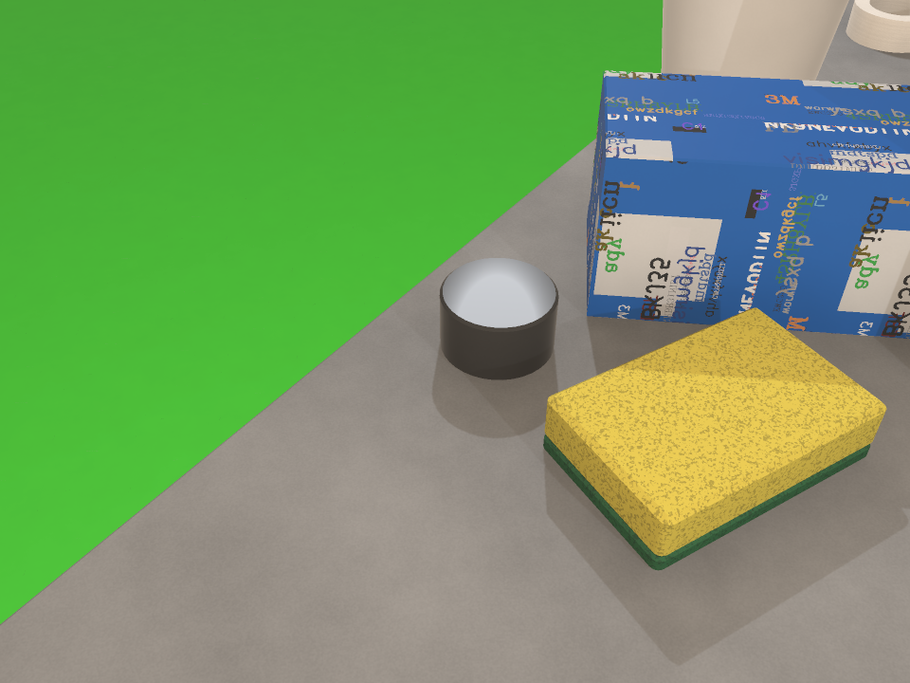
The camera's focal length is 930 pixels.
Prompt: Between the surface at 704,499 and the cylinder at 498,318, which is further from where the shot was taken?
Response: the cylinder at 498,318

Prompt: What's the depth to the sponge at 708,433 (centimeters)?
Response: 28.3 cm

Prompt: Tell me whether the surface at 596,243 is closer to the camera than the surface at 677,451. Answer yes or no.
Response: no

Prompt: Looking at this photo, would you say the surface at 713,73 is nearer to the camera than the surface at 245,441? Answer yes or no.
Response: no

Prompt: Of the surface at 653,4 and the surface at 848,262, which is a longer way from the camera?
Response: the surface at 653,4

